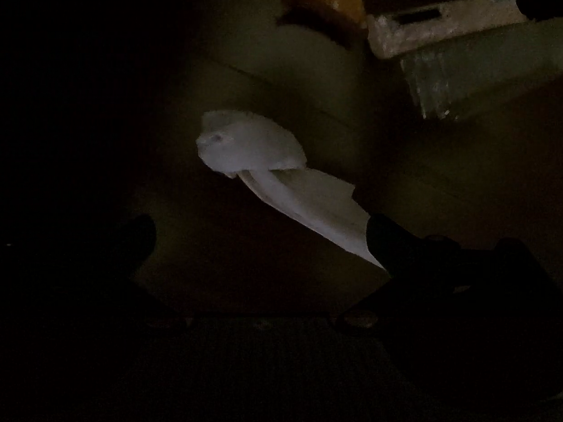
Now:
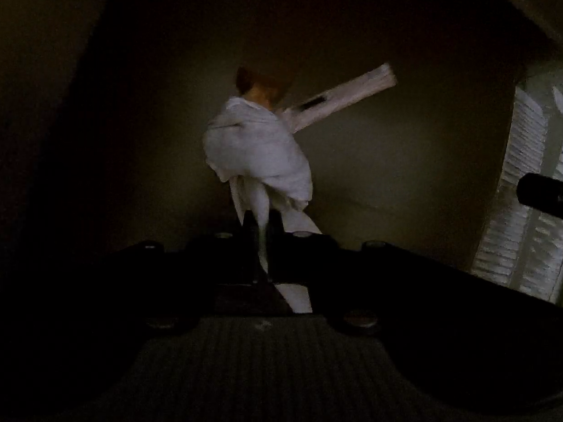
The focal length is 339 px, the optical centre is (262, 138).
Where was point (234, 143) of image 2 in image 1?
moved
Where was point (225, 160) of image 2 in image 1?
moved
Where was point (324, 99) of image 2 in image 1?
[445, 12]
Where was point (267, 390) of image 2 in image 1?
on the gripper
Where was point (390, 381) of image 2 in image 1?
on the gripper
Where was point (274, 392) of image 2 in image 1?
on the gripper
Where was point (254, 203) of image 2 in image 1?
moved
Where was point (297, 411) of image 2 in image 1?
on the gripper
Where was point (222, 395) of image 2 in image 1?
on the gripper
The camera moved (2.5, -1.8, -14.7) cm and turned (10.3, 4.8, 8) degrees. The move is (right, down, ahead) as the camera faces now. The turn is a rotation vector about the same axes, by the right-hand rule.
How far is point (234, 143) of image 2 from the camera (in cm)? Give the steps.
Same point in image 1: it moved, so can't triangulate
Depth ≈ 14.4 cm
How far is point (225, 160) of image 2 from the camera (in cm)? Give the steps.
Same point in image 1: it moved, so can't triangulate
Depth ≈ 14.6 cm
